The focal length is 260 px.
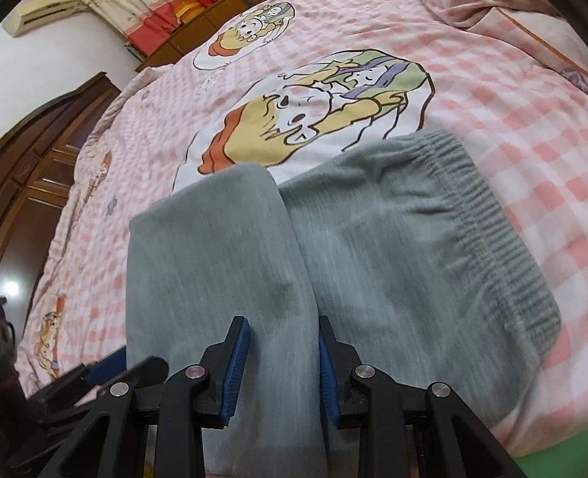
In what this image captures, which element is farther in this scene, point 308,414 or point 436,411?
point 308,414

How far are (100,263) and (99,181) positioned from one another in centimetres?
47.4

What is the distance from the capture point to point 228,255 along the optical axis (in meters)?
0.137

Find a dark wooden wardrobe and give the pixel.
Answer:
(34, 178)

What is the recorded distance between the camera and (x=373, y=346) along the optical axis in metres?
0.102

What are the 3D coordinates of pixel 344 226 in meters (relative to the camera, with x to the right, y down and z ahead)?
(0.028, -0.007, 0.140)

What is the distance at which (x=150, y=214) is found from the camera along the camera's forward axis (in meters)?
0.176

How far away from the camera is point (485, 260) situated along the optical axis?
81 millimetres

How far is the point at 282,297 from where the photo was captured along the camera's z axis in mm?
114

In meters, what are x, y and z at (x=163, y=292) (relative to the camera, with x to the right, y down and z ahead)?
(-0.088, 0.035, 0.153)

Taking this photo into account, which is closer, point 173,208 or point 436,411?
point 436,411

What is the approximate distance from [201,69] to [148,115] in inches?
9.72

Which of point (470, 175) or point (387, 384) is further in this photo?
point (470, 175)

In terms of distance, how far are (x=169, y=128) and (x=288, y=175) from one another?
0.449 metres

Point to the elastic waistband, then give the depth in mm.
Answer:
(490,236), 84 mm

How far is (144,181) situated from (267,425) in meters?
0.463

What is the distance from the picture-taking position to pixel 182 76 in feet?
2.090

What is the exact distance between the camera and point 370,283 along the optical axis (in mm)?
117

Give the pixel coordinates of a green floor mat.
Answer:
(564,477)

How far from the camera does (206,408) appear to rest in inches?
2.43
